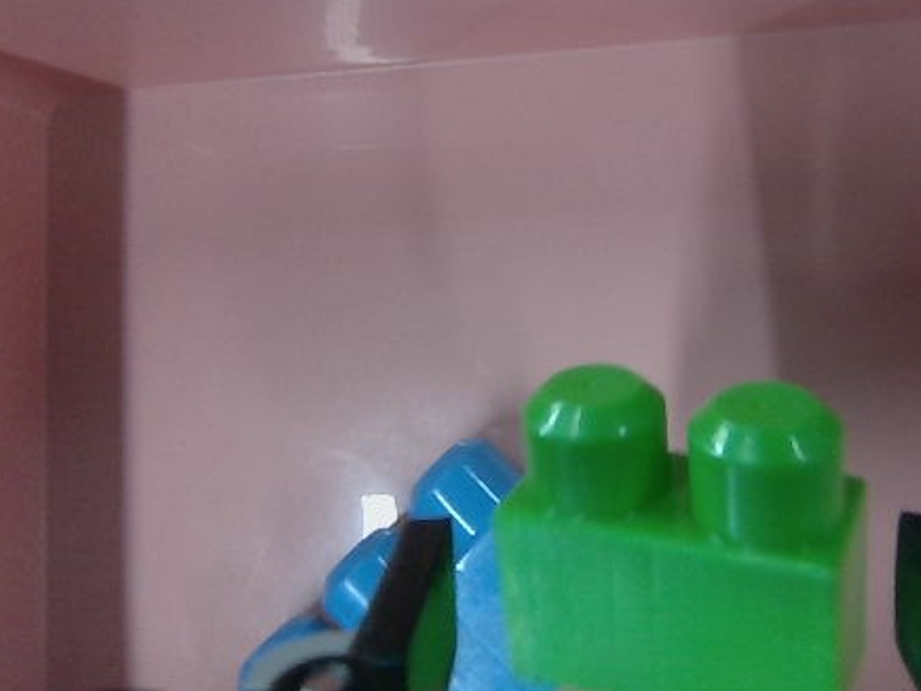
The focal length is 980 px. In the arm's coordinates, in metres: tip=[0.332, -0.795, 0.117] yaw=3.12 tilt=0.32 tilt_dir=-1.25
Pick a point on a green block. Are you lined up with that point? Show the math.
Green block: pixel (691, 554)
Spot straight below the gripper: (672, 558)
Error right in the image: about 0.004 m
Error up in the image: about 0.003 m
Image right, in the arm's axes = (cos(yaw), sin(yaw)) = (cos(3.12), sin(3.12)) = (-1.000, 0.022)
Image up, in the arm's axes = (-sin(yaw), cos(yaw)) = (-0.022, -1.000)
Move = error right * image right + error up * image up = 0.004 * (-1.000, 0.022) + 0.003 * (-0.022, -1.000) = (-0.004, -0.003) m
Target = tip + move = (0.332, -0.795) + (-0.004, -0.003) = (0.328, -0.798) m
Distance to move = sqrt((-0.004)^2 + (-0.003)^2) = 0.005 m
Lined up (within 0.02 m)? 0.005 < 0.02, so yes
